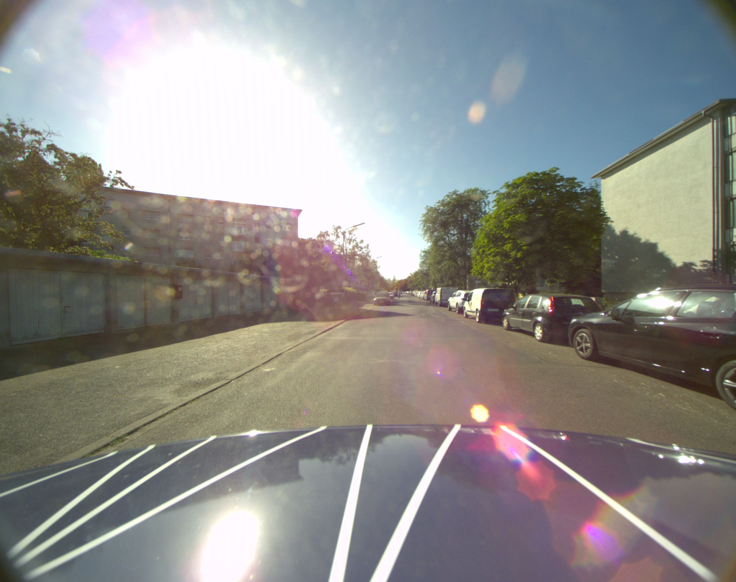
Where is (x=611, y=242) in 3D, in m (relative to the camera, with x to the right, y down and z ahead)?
(21.80, -4.33, 23.13)

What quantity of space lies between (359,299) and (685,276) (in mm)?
32183

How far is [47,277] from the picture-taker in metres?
8.50

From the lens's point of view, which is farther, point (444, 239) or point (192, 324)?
point (444, 239)

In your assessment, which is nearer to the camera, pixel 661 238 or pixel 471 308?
pixel 471 308

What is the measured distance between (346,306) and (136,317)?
17760mm

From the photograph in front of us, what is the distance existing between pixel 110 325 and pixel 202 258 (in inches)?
1384

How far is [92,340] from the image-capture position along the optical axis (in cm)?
930

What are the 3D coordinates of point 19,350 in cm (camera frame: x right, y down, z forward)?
(-1021, 174, 769)

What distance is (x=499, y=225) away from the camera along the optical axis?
67.6 feet

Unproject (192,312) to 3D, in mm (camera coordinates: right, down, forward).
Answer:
(-9551, 1163, 14238)

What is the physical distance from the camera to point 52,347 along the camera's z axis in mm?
8067

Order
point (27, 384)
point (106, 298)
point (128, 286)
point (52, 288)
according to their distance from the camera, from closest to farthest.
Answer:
point (27, 384), point (52, 288), point (106, 298), point (128, 286)

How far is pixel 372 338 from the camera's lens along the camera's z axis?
368 inches

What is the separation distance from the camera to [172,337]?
1041 cm

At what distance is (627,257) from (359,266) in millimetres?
43266

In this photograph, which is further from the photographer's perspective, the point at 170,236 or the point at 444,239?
the point at 444,239

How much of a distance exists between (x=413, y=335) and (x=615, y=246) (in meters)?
24.6

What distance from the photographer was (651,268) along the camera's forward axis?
64.0 ft

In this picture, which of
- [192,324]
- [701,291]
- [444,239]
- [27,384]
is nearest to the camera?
[27,384]

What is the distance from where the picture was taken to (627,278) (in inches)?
848

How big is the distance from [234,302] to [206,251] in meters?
29.2

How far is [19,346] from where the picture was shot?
7789 mm
